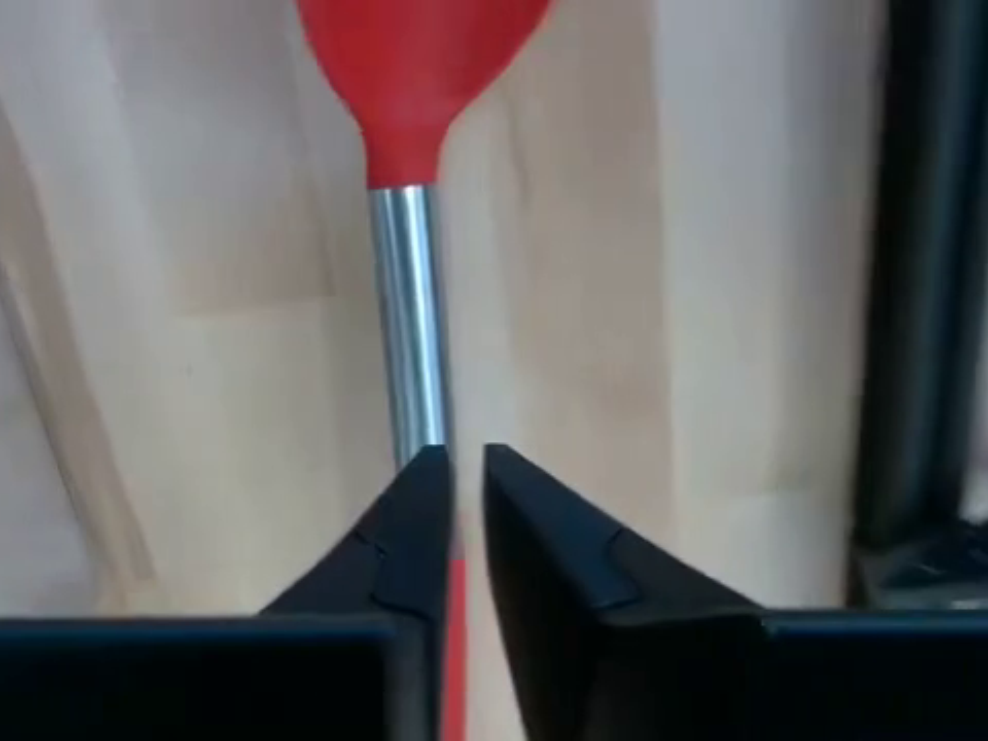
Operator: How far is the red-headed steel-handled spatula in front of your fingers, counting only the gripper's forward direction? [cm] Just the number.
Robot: 6
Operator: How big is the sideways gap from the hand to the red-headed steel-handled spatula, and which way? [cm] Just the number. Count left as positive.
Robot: 1
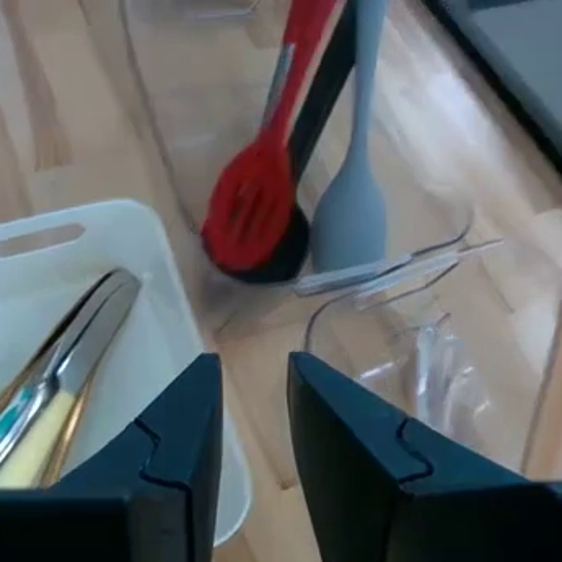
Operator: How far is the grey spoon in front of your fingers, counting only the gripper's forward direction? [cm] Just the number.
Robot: 28
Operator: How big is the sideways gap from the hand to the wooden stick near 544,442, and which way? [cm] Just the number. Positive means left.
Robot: -17
